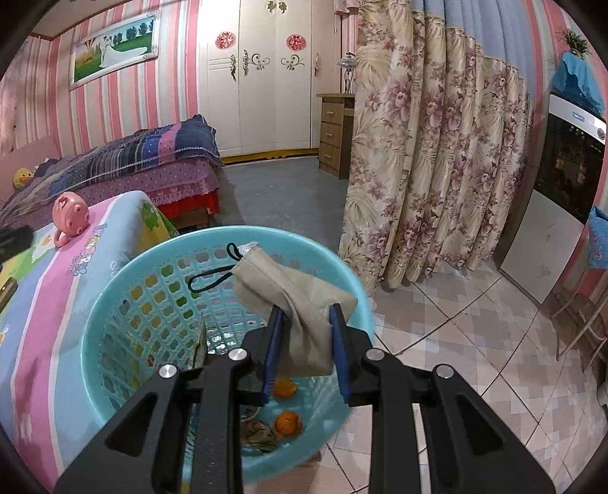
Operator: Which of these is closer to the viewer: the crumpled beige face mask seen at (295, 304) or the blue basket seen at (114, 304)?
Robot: The closer one is the crumpled beige face mask.
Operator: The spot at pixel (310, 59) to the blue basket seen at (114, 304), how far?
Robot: The distance is about 276.2 centimeters.
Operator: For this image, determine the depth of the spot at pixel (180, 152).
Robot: 88.6 centimeters, roughly.
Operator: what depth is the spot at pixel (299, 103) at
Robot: Roughly 218.9 centimeters.
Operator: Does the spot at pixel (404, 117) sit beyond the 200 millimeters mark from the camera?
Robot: yep
